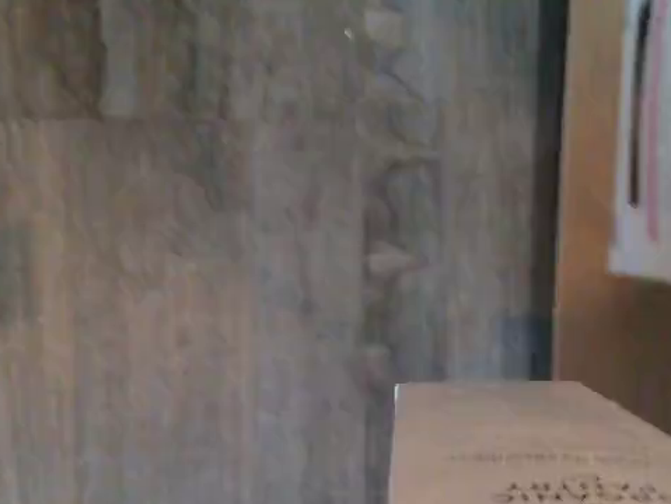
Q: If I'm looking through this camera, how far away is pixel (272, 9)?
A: That's 41.3 cm.
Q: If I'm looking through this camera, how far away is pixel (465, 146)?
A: That's 41.0 cm.
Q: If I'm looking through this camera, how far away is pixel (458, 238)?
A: That's 41.2 cm.
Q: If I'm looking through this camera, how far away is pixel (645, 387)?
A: That's 33.8 cm.
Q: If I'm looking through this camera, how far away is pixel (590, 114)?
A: That's 33.6 cm.
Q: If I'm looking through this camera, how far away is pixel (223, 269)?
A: That's 41.8 cm.
